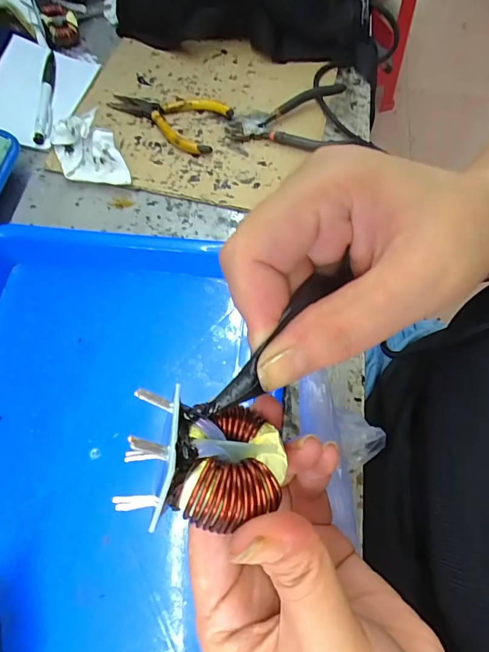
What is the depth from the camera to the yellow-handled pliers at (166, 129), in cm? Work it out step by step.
Opposite edges: (113, 94), (210, 152)
Actual size across the line of sight ≈ 11.4 cm
Size in the image = √((210 − 113)² + (152 − 94)²) = 113 px
Focal length ≈ 400 px
Depth = focal length × actual size / size in the image = 400 × 11.4 / 113 = 40.4 cm
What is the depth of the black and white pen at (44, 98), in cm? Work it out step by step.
Opposite edges: (53, 50), (39, 146)
Actual size across the line of sight ≈ 9.9 cm
Size in the image = √((53 − 39)² + (146 − 50)²) = 97 px
Depth = focal length × actual size / size in the image = 400 × 9.9 / 97 = 40.8 cm
